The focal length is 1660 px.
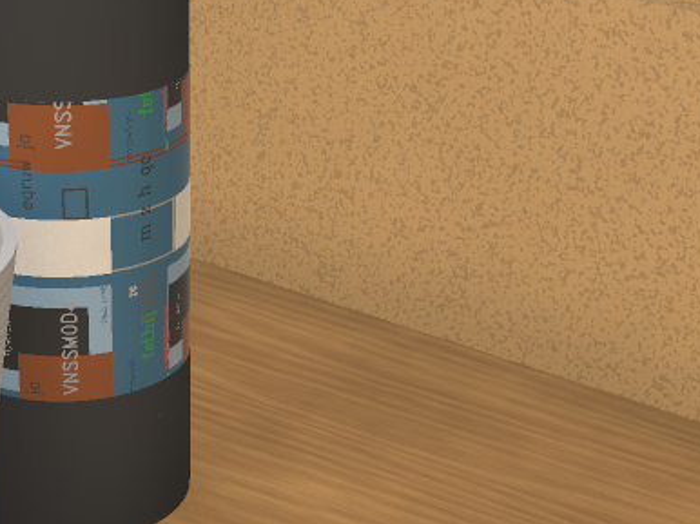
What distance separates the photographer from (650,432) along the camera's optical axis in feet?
1.571

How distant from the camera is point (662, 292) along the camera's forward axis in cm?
48.0

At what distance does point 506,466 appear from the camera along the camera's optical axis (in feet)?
1.502

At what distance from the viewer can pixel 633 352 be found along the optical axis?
492 mm

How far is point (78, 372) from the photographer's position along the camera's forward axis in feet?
1.302

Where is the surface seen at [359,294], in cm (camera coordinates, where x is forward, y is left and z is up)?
(54.6, -0.3, -1.1)

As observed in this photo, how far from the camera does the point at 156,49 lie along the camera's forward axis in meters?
0.378

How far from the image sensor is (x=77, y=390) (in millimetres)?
399

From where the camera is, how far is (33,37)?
1.195 feet

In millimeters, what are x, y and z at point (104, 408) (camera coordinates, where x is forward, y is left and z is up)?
(403, 59, -35)

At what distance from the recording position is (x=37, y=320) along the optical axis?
1.282 ft

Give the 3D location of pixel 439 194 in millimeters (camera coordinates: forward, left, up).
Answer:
(515, -28, 21)
